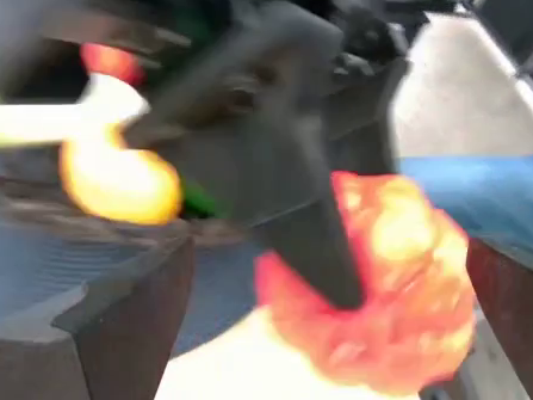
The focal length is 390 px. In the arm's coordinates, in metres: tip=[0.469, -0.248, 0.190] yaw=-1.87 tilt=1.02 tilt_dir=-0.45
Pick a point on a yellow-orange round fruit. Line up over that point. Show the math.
Yellow-orange round fruit: at (119, 179)
Spot straight below the gripper: (329, 255)
Gap right in the image: about -0.092 m
Gap up in the image: about 0.093 m
Image right, in the arm's axes = (cos(yaw), sin(yaw)) = (cos(-1.87), sin(-1.87)) = (-0.295, -0.956)
Image up, in the arm's axes = (-sin(yaw), cos(yaw)) = (0.956, -0.295)
Move = gap right * image right + gap up * image up = -0.092 * (-0.295, -0.956) + 0.093 * (0.956, -0.295) = (0.116, 0.061) m
Goal = tip + move = (0.469, -0.248) + (0.116, 0.061) = (0.585, -0.187) m
Length of the move = sqrt(0.116^2 + 0.061^2) = 0.131 m
Lined up before the move (within 0.02 m)? 0.131 >= 0.02, so no
